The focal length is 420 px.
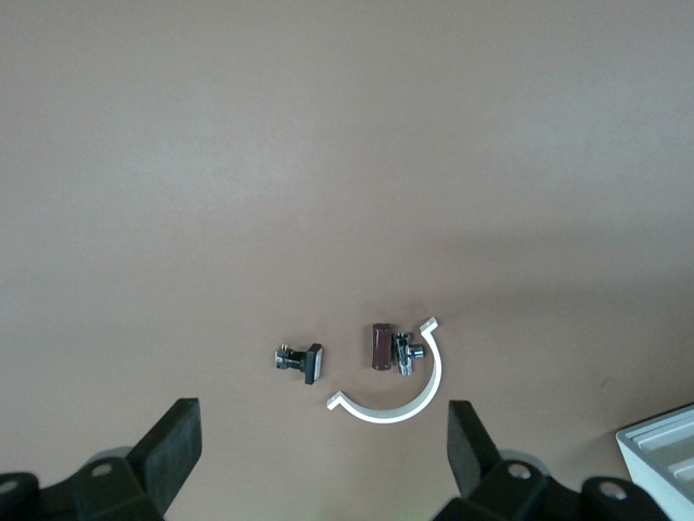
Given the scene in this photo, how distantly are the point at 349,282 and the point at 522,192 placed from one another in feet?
0.87

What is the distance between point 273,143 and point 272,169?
0.113 ft

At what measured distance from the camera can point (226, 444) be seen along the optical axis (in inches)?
25.14

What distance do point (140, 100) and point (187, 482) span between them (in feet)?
1.86

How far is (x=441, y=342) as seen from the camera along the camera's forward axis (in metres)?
0.60

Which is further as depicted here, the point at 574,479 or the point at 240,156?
the point at 574,479

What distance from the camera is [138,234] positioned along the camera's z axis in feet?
1.94

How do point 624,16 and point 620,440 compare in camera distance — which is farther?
point 620,440

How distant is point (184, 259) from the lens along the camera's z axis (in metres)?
0.59

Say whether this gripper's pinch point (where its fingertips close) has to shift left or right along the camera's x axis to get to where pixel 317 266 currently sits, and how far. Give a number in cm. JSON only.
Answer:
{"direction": "left", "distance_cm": 3.6}

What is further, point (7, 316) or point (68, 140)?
point (7, 316)

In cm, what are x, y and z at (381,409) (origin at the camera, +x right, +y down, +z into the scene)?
(4.5, 21.4, 62.2)

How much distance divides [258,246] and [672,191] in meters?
0.57

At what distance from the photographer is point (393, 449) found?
2.074 ft

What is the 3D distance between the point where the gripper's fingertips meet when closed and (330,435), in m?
0.51

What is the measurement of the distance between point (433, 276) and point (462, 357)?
0.13 metres

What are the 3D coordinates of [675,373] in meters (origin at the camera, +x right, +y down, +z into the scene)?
(0.468, 0.157, 0.601)

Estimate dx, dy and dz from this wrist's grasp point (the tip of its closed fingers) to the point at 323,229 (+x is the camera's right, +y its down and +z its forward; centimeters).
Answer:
(-2.7, -11.1, 41.8)

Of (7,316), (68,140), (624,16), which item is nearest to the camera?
(624,16)

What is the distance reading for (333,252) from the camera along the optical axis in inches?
23.12

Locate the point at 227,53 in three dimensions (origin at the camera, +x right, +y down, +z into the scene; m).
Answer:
(-0.162, -0.278, 0.548)

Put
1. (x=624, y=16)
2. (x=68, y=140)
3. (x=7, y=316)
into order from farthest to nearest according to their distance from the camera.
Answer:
1. (x=7, y=316)
2. (x=68, y=140)
3. (x=624, y=16)

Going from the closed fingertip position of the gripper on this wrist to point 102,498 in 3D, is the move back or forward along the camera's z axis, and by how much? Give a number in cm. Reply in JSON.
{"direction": "back", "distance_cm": 6.8}

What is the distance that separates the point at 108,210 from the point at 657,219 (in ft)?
2.48

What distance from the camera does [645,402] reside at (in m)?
0.61

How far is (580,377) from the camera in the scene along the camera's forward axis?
0.60 meters

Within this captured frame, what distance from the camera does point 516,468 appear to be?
0.10 metres
